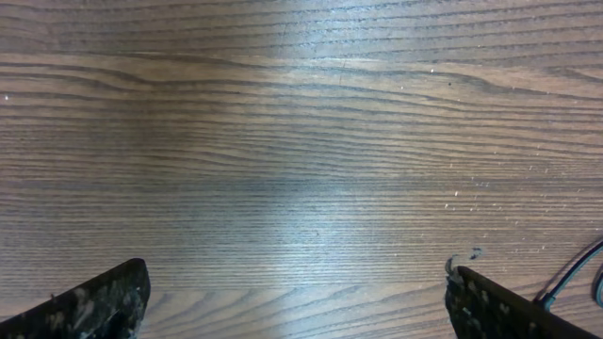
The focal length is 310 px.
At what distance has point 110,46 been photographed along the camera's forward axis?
0.157 m

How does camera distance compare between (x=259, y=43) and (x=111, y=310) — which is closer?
(x=111, y=310)

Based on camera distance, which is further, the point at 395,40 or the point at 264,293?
the point at 264,293

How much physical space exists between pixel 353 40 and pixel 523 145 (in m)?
0.135

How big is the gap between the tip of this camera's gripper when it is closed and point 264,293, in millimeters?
151

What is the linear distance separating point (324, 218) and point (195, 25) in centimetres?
13.9

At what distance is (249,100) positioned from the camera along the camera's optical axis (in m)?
0.174

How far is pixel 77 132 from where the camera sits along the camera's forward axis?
0.566 ft

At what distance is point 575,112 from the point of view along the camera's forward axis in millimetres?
195

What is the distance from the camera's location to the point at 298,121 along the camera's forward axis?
18.1 centimetres

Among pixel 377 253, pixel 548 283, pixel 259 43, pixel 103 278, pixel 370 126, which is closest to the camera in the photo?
pixel 103 278

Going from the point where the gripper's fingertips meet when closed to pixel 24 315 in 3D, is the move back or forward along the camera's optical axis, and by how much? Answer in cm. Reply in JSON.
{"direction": "back", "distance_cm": 3.5}

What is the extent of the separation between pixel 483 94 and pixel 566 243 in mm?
152

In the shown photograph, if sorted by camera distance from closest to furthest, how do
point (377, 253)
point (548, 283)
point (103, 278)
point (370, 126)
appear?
1. point (103, 278)
2. point (370, 126)
3. point (377, 253)
4. point (548, 283)

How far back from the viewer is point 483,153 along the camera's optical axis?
0.201 m

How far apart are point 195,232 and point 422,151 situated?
0.158 metres

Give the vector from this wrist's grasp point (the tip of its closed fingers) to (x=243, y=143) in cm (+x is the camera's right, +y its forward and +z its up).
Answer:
(-3.4, 8.8, 5.0)

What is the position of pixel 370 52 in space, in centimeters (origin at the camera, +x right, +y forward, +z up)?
(3.8, 16.9, 6.5)

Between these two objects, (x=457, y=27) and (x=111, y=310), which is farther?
(x=457, y=27)

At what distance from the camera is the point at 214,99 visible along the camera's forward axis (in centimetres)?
17.2

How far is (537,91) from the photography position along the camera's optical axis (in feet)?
0.614

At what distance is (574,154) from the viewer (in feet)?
0.680

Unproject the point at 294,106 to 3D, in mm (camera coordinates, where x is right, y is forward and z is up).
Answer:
(-5, 178, 37)

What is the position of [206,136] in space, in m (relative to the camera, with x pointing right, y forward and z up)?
(-0.056, 0.180, 0.020)

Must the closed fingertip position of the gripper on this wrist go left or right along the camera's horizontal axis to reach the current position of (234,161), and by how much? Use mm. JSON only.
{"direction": "left", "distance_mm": 41}

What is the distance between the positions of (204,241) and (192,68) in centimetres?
11.3

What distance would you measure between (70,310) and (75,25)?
149 mm
